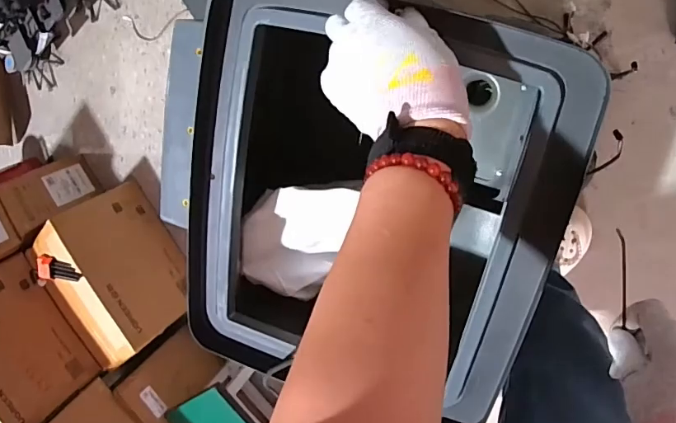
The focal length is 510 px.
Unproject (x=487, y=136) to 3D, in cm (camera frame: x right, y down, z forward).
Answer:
(17.4, -9.1, 57.8)

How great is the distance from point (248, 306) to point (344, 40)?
38.1 cm

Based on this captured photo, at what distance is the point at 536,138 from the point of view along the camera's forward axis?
36.7cm

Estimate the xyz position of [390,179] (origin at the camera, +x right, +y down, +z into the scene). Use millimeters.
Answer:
(30, -18, 290)

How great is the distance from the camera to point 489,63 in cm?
35.6

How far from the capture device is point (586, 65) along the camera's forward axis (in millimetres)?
340

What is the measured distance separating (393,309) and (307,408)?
0.06 meters

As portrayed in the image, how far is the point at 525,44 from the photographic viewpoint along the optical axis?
35.2cm

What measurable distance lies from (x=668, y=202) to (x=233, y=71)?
0.84 metres

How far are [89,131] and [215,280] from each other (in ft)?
3.45

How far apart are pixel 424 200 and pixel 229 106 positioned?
0.25 metres

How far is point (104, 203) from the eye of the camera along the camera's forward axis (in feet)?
4.02

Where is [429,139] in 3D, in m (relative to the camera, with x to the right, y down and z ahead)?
(0.054, -0.044, 0.301)

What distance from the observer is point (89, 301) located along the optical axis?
105.6 cm

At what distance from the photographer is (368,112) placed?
1.111ft

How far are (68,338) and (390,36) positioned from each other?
1.13 meters

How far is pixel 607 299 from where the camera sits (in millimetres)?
896

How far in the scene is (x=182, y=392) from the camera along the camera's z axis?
119.9 cm
